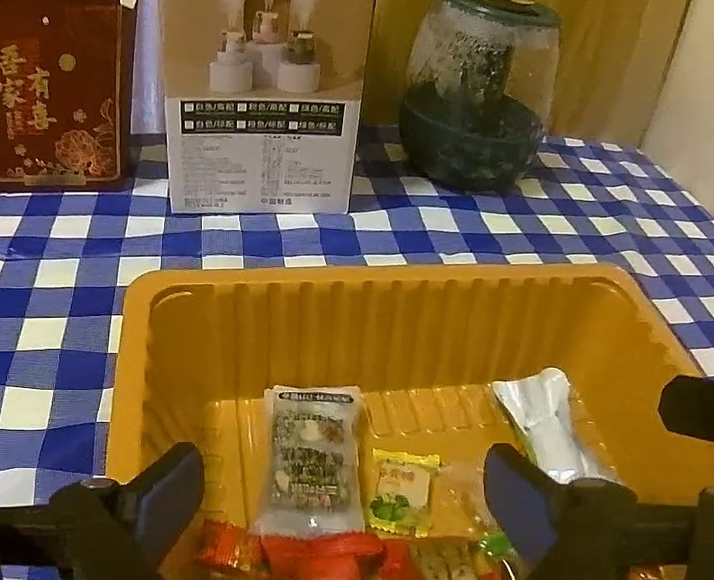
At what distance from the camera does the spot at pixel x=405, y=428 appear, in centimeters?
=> 31.3 centimeters
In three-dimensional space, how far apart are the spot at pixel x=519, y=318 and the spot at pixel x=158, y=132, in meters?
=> 0.375 meters
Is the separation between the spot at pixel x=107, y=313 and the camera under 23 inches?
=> yes
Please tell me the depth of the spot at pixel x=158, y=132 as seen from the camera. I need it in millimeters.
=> 530 millimeters
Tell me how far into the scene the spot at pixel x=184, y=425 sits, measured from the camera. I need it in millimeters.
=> 274 millimeters
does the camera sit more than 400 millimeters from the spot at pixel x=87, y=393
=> no
